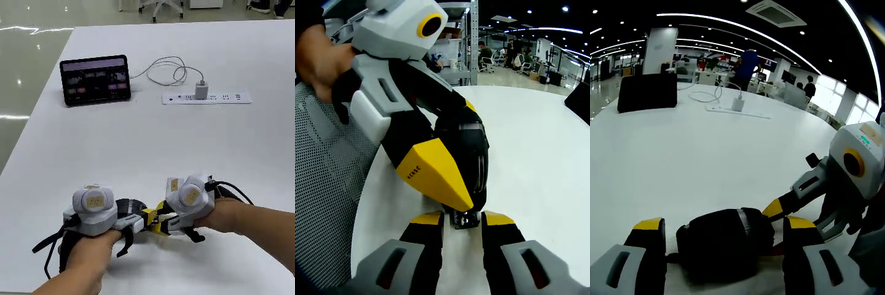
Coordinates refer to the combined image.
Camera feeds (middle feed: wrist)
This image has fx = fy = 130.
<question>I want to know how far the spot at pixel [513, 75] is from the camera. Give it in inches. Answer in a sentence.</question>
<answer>The estimated depth of the spot at pixel [513, 75] from the camera is 127.5 inches.</answer>
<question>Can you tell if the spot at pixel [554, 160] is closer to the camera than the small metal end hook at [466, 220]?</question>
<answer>No</answer>
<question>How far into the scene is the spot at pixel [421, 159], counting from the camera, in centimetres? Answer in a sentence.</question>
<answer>Along the camera's viewing axis, the spot at pixel [421, 159] is 6.3 centimetres out.</answer>
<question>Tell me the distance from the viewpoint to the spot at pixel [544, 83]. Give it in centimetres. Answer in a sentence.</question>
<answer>The distance from the camera to the spot at pixel [544, 83] is 281.8 centimetres.</answer>
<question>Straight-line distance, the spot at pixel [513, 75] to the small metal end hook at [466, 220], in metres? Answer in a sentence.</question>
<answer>Taking depth into account, the spot at pixel [513, 75] and the small metal end hook at [466, 220] are 4.479 metres apart.</answer>
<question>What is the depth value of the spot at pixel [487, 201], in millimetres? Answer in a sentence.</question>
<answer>The camera sees the spot at pixel [487, 201] at a depth of 133 millimetres.</answer>
